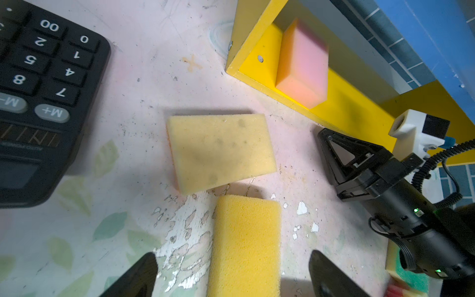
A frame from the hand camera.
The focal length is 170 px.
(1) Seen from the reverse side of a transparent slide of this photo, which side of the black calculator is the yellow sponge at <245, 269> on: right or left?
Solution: left
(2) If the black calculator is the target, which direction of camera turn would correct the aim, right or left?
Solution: left
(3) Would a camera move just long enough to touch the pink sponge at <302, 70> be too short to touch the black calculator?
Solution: no
